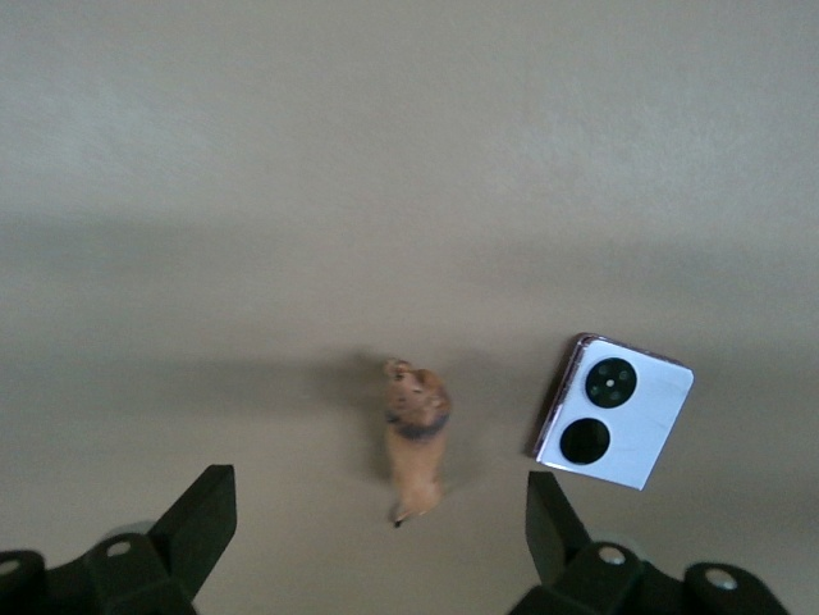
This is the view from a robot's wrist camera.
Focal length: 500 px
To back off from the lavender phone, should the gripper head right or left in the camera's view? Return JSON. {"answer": "left"}
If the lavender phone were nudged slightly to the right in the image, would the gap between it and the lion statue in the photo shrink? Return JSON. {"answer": "no"}
